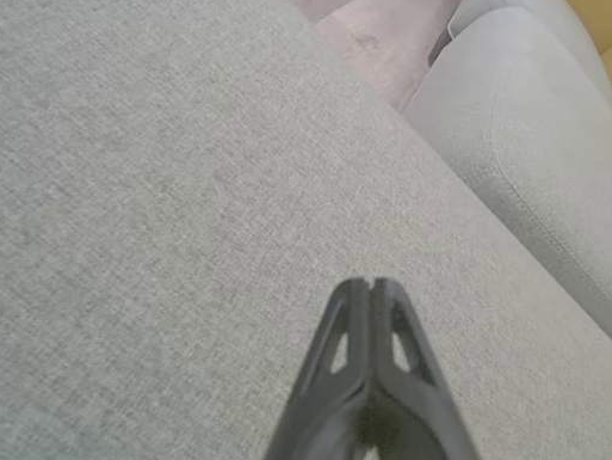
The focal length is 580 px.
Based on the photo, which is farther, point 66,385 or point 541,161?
point 541,161

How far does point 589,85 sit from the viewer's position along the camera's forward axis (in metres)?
1.301

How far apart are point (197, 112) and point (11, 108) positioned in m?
0.068

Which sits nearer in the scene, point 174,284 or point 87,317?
point 87,317

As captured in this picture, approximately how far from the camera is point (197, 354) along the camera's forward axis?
6.49 inches

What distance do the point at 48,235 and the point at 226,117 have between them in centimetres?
9.8

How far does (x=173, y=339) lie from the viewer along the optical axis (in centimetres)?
16.3

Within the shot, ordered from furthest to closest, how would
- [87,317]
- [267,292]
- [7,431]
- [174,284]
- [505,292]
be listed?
1. [505,292]
2. [267,292]
3. [174,284]
4. [87,317]
5. [7,431]

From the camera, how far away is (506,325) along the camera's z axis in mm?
293

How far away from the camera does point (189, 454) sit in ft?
0.483

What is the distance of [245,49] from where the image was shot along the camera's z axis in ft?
0.928

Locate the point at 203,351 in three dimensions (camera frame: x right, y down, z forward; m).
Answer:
(-0.028, 0.034, 0.166)

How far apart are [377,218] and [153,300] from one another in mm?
130

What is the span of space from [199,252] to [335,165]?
4.13 inches

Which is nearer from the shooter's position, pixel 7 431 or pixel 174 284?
pixel 7 431

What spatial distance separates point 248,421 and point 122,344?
0.131 ft

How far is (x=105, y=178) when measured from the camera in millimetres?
180

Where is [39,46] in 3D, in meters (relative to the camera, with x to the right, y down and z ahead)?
(-0.084, -0.058, 0.196)

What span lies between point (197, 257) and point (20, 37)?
8.9cm

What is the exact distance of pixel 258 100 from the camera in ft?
0.857

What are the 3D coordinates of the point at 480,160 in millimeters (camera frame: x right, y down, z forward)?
(193, -77, 633)

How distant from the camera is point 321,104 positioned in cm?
30.3

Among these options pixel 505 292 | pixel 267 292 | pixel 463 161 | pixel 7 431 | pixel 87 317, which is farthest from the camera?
pixel 463 161
